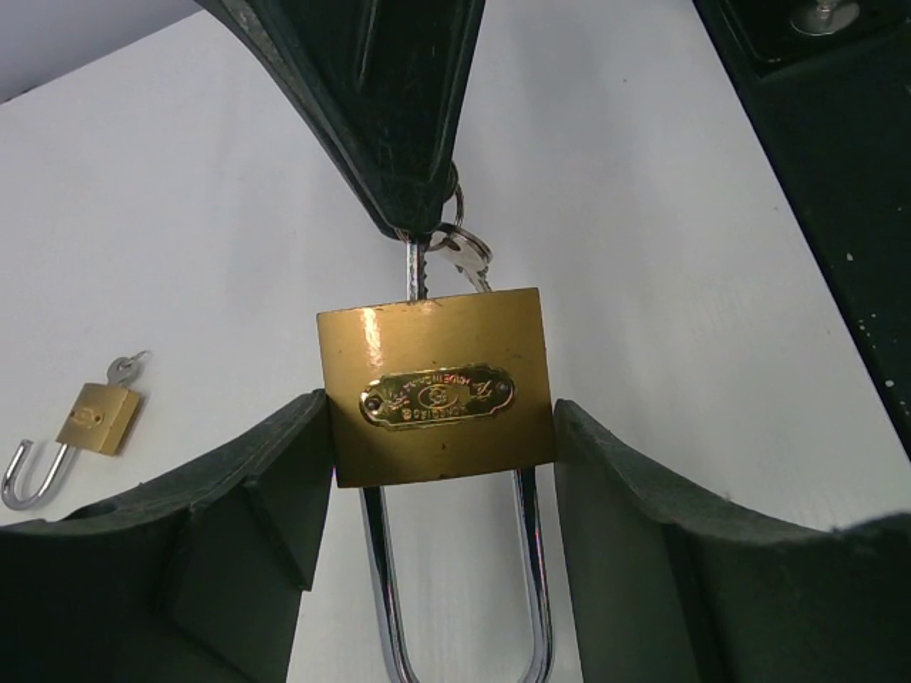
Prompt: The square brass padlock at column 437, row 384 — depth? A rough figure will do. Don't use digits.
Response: fourteen centimetres

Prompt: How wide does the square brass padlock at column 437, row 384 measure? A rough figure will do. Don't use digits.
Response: five centimetres

